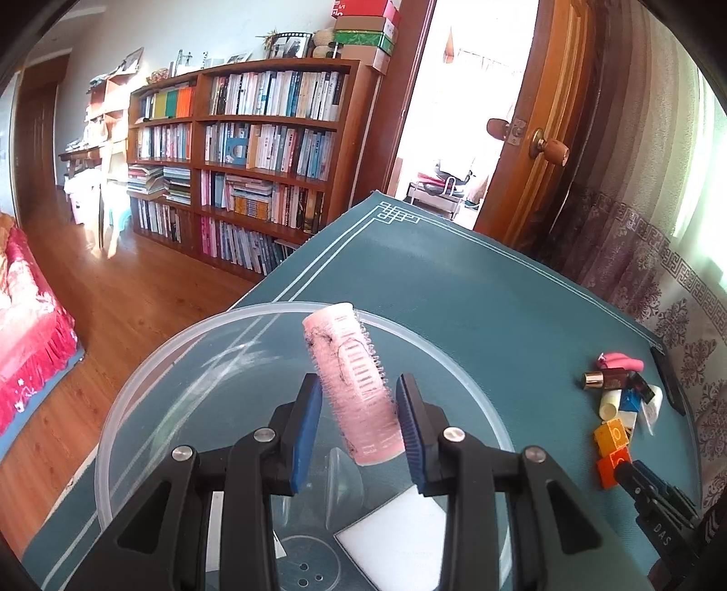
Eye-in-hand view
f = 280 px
[request] Where, right or left, would the bowl located at <136, 400> be in a left-right mirrored copy of the picture?
[reply] Right
[request] If only the right half of the picture were blacked out, would the bowl located at <136, 400> be mostly blacked out too?
[reply] No
[request] If this photo were turned upside down, which would then appear lower in it: the white block located at <395, 532> or the pink roller?
[reply] The pink roller
[request] Which is safer from a crop that removes the bottom part of the photo, the white block located at <395, 532> or the pink roller?
[reply] The pink roller
